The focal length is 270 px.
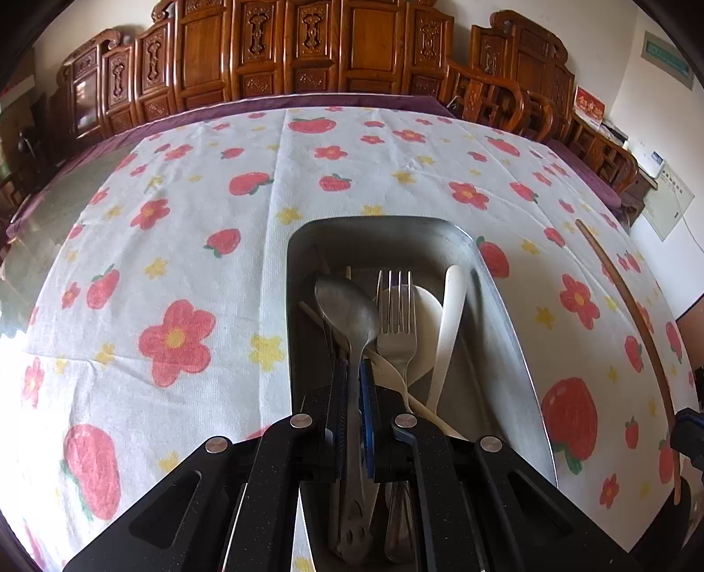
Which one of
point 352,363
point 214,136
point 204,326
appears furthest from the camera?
point 214,136

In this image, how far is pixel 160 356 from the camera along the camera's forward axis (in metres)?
0.16

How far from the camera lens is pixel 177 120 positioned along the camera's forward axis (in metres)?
0.75

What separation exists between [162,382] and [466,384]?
0.21 meters

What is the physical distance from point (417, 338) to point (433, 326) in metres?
0.01

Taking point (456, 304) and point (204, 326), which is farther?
point (204, 326)

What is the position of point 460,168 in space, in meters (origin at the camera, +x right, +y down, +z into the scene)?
(0.155, -0.171, 0.347)

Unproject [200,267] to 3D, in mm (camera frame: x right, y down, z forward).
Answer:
(-129, -17, 209)

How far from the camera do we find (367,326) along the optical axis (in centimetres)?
14.2

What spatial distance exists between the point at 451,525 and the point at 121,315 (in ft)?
0.85

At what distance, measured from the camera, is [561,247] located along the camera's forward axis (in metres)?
0.27

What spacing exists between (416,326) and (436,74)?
1230 mm

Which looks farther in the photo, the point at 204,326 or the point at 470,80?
the point at 470,80

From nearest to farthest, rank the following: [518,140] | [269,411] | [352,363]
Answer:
[352,363], [269,411], [518,140]

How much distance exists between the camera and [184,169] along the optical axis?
1.008 feet

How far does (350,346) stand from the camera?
0.443ft

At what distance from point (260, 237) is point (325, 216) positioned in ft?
0.21

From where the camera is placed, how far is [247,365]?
0.17m

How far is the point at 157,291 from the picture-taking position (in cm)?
19.2

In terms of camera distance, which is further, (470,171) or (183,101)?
(183,101)

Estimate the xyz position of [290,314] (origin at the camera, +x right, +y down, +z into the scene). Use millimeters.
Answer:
(-32, 15, 140)

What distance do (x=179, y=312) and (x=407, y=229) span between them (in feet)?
0.60

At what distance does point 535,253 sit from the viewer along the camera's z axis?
255mm
